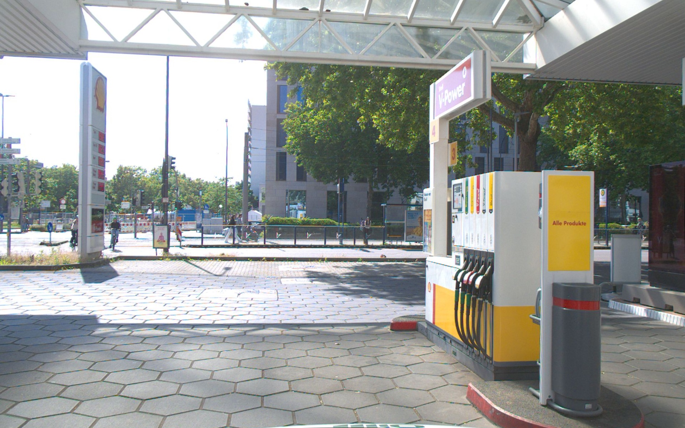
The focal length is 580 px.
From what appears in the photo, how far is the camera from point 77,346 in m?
6.83

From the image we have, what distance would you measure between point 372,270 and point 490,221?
1238 cm

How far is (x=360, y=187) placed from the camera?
71.5m

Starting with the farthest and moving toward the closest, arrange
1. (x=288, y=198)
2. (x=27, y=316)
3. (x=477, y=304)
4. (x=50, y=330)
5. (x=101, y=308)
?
(x=288, y=198) > (x=101, y=308) > (x=27, y=316) > (x=50, y=330) > (x=477, y=304)

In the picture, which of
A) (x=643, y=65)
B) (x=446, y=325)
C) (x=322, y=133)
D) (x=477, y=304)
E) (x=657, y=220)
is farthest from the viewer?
(x=322, y=133)

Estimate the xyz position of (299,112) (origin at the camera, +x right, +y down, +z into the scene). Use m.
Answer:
(-4.99, -9.58, 59.33)

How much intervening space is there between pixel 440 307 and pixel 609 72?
9586 millimetres

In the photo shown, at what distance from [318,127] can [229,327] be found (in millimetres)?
46339

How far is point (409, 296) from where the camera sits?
12.0m

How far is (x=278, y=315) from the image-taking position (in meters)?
9.31

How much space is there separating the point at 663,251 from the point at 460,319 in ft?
18.4

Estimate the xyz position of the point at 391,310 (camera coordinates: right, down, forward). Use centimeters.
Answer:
(76, 166, 1006)

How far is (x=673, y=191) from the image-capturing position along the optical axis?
979cm

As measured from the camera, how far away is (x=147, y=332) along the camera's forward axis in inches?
303

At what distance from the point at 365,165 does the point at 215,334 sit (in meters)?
47.5

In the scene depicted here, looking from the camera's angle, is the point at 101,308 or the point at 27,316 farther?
the point at 101,308

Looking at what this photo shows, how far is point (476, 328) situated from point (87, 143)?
1613 centimetres

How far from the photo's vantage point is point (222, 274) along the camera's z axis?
16.1 meters

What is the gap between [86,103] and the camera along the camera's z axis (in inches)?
727

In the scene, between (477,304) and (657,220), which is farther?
(657,220)

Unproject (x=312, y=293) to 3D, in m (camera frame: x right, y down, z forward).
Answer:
(-0.76, 1.69, 12.34)

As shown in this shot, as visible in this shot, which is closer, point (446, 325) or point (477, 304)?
point (477, 304)

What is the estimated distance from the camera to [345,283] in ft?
48.2
